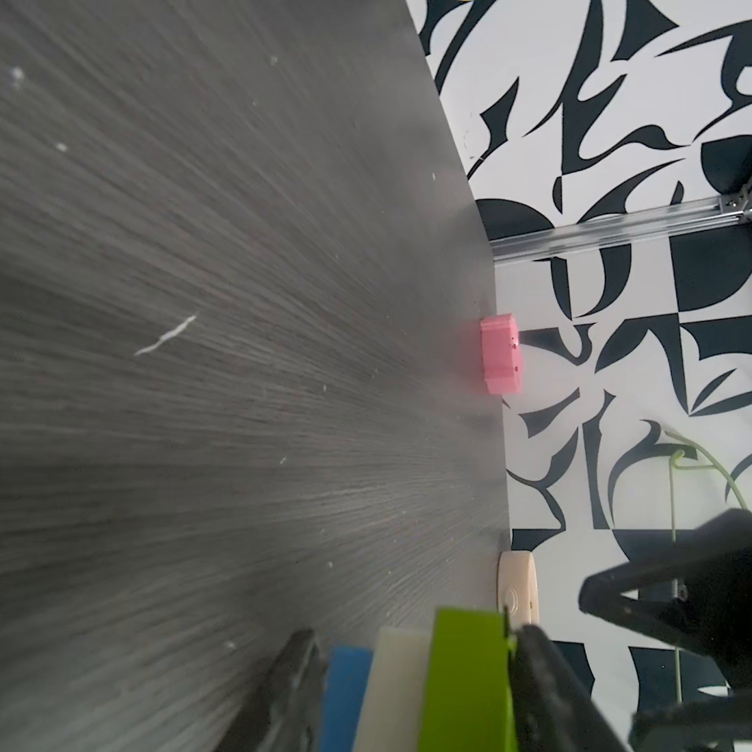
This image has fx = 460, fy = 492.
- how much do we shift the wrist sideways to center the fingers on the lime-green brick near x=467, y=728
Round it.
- 1 cm right, roughly.
